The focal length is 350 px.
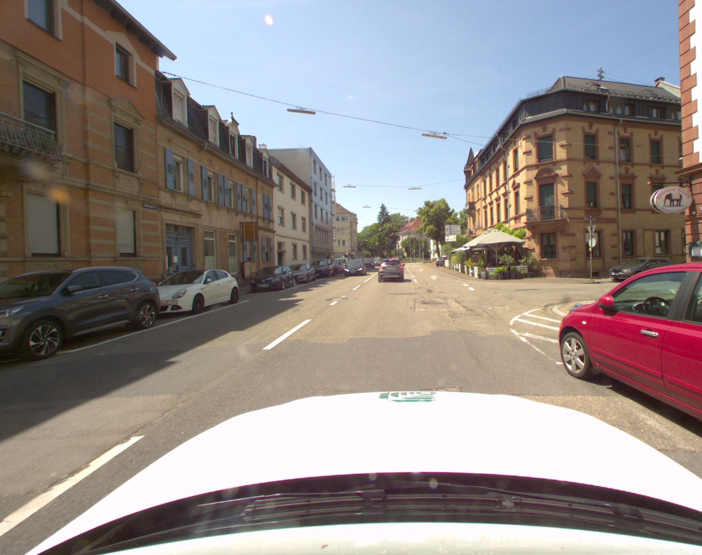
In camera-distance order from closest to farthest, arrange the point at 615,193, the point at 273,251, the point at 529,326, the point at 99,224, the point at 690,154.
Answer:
the point at 529,326, the point at 690,154, the point at 99,224, the point at 615,193, the point at 273,251

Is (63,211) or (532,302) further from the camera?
(63,211)

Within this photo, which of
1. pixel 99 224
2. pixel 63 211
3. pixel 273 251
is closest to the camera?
pixel 63 211

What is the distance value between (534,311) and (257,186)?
75.4ft

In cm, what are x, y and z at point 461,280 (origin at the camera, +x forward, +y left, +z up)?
(2434, -797, -20)

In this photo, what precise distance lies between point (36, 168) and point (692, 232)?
18845 millimetres

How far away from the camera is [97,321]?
28.1 feet

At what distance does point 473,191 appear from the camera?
144 feet

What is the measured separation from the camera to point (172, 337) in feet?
28.3

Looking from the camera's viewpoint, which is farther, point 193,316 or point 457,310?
point 193,316

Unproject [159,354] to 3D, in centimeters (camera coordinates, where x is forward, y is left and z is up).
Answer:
(684, 327, -131)

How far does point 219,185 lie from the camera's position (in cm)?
2213

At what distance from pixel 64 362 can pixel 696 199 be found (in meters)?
16.0

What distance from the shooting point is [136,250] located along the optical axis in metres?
15.5

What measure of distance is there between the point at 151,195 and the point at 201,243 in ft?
14.0

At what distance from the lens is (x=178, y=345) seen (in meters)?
7.54

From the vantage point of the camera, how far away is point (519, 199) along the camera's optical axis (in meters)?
25.3

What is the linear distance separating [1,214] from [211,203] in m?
10.5

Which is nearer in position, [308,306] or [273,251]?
[308,306]

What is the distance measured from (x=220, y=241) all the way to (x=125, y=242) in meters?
7.36

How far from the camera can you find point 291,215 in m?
35.8

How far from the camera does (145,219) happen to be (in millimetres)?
15864

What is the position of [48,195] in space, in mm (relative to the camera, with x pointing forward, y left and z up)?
(12017, 8957, 2485)
